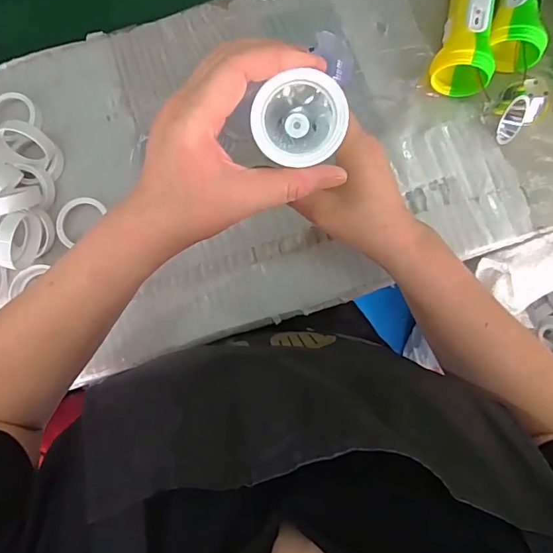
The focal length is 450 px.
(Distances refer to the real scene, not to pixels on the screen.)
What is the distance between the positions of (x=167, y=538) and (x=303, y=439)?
0.07 m

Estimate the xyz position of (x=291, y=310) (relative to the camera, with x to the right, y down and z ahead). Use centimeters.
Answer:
(1.2, 2.9, 41.7)

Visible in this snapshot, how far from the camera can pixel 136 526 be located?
185 mm

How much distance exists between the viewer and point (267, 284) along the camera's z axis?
418 mm

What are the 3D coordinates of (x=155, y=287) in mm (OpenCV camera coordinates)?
(-115, 10, 415)

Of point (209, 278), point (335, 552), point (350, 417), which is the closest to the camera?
point (335, 552)

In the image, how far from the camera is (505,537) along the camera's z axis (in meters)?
0.20

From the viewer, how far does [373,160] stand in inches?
12.38

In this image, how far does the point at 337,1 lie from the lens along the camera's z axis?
0.44 m

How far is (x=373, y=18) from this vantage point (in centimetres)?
43.5

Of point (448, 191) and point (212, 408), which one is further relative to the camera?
point (448, 191)

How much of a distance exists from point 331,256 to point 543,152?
8.33 inches

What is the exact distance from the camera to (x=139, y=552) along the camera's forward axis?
17.9cm

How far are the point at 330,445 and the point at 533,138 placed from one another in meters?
0.36

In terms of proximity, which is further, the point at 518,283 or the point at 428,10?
the point at 518,283

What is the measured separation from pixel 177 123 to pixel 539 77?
1.150ft

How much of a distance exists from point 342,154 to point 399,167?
141 millimetres

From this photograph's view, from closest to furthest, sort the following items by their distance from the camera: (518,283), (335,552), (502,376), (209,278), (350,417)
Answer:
1. (335,552)
2. (350,417)
3. (502,376)
4. (209,278)
5. (518,283)

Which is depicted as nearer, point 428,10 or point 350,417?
point 350,417

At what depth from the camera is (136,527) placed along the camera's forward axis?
0.606ft

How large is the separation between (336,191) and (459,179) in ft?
0.55

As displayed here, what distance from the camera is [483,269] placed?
516 mm

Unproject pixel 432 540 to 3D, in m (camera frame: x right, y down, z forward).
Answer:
(0.058, 0.099, 0.184)
